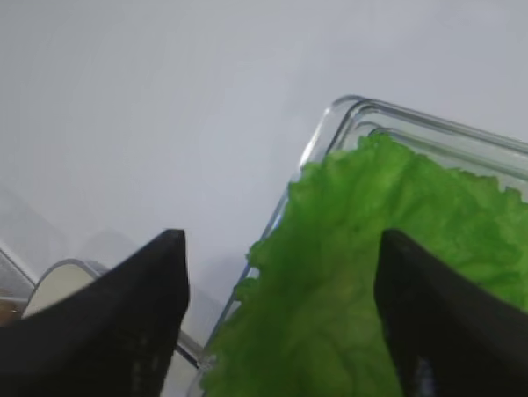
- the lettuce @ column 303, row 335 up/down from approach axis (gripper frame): 32 millimeters down
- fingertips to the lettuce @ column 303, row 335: 33 millimeters
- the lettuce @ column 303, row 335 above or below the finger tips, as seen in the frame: below
